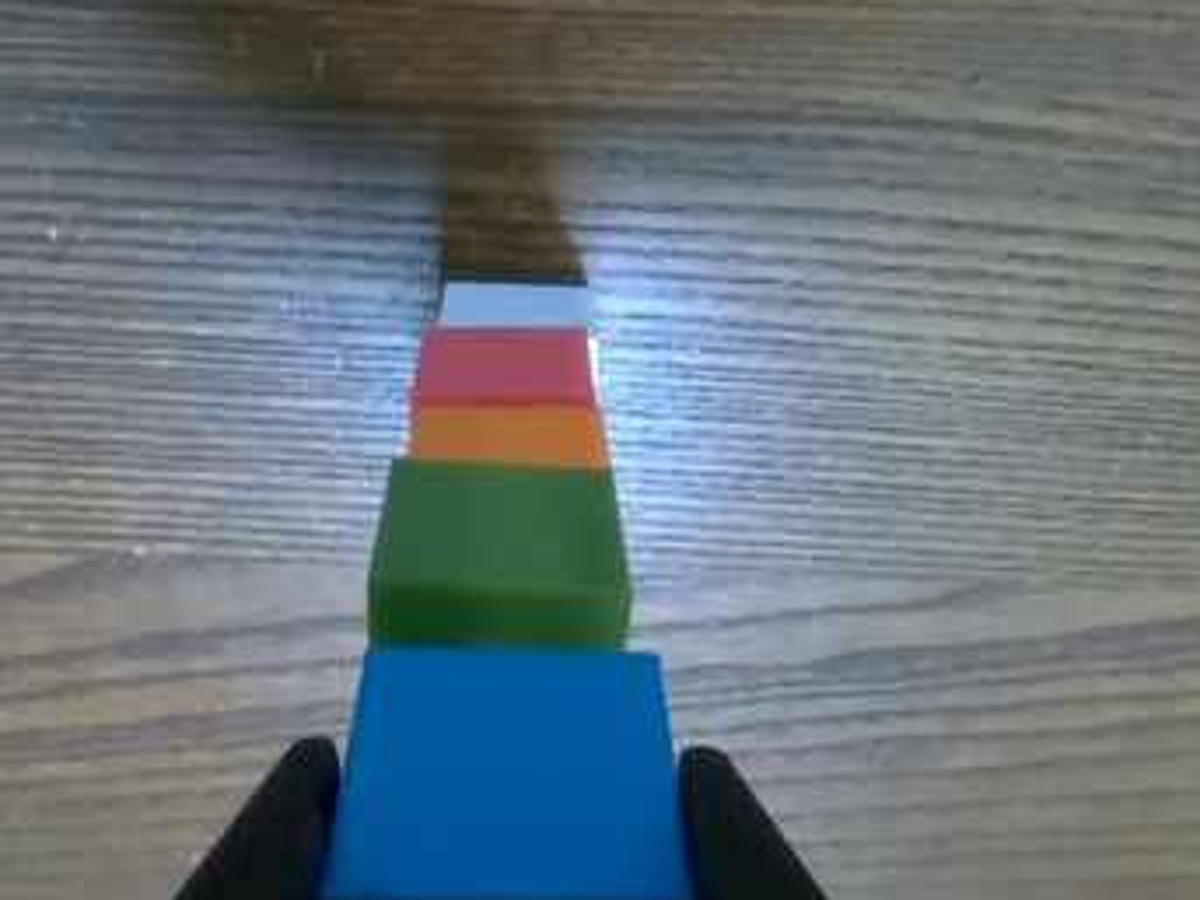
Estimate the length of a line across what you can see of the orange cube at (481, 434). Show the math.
True size ≈ 2.4 cm
Edges: (414, 433), (603, 438)
Size in pixels = √((603 − 414)² + (438 − 433)²) = 189 px
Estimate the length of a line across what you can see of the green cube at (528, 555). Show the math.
True size ≈ 2.6 cm
Edges: (377, 550), (625, 559)
Size in pixels = √((625 − 377)² + (559 − 550)²) = 248 px
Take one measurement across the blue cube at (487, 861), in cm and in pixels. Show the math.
True size ≈ 2.5 cm
Edges: (330, 861), (683, 861)
Size in pixels = 683 − 330 = 353 px
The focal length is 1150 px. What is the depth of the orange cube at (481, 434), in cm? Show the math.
Distance = focal length × true size / size in pixels = 1150 × 2.4 / 189 = 14.6 cm
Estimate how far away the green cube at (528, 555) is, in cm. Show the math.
Distance = focal length × true size / size in pixels = 1150 × 2.6 / 248 = 12.1 cm
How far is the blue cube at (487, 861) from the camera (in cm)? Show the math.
Distance = focal length × true size / size in pixels = 1150 × 2.5 / 353 = 8.1 cm
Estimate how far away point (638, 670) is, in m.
0.096
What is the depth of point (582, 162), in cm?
19.4
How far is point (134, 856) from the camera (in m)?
0.264
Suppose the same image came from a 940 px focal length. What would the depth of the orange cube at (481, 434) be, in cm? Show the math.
Distance = focal length × true size / size in pixels = 940 × 2.4 / 189 = 11.9 cm
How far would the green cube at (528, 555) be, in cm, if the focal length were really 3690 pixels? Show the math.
Distance = focal length × true size / size in pixels = 3690 × 2.6 / 248 = 38.7 cm
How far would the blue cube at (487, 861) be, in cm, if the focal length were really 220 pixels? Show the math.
Distance = focal length × true size / size in pixels = 220 × 2.5 / 353 = 1.6 cm
